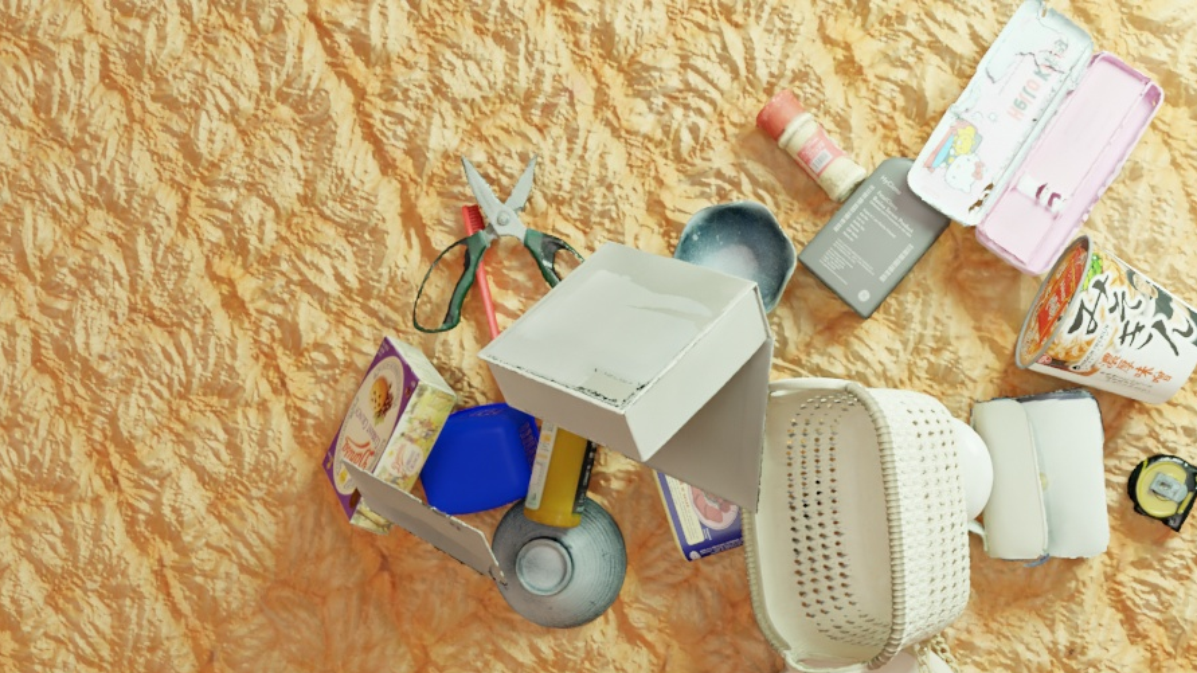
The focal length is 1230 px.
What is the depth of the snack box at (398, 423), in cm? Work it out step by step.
Opposite edges: (429, 361), (349, 521)
Real size ≈ 16.6 cm
Size in the image = √((429 − 349)² + (521 − 361)²) = 179 px
Distance = focal length × real size / size in the image = 1230 × 16.6 / 179 = 114.1 cm
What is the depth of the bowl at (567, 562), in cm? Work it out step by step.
Opposite edges: (492, 551), (626, 551)
Real size ≈ 12.7 cm
Size in the image = 626 − 492 = 134 px
Distance = focal length × real size / size in the image = 1230 × 12.7 / 134 = 116.6 cm
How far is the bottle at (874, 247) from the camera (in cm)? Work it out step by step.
Opposite edges: (912, 160), (813, 274)
Real size ≈ 13.5 cm
Size in the image = √((912 − 813)² + (274 − 160)²) = 151 px
Distance = focal length × real size / size in the image = 1230 × 13.5 / 151 = 110.0 cm
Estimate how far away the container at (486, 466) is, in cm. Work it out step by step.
Opposite edges: (426, 459), (534, 459)
Real size ≈ 10.1 cm
Size in the image = 534 − 426 = 108 px
Distance = focal length × real size / size in the image = 1230 × 10.1 / 108 = 115.0 cm
